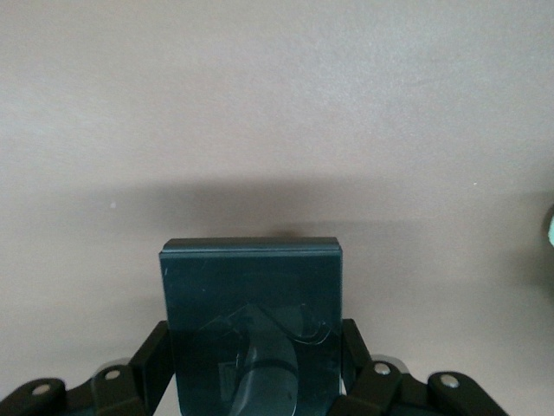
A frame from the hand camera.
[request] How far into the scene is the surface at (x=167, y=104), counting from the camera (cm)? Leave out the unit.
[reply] 17.7
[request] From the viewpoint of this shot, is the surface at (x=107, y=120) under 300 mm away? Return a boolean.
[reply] True
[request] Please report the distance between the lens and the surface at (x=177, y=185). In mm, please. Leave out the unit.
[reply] 185
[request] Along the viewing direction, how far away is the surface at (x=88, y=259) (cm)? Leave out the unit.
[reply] 19.7
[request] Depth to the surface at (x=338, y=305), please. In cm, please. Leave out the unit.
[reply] 13.1
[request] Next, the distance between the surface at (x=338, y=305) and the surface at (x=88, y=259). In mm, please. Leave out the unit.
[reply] 151
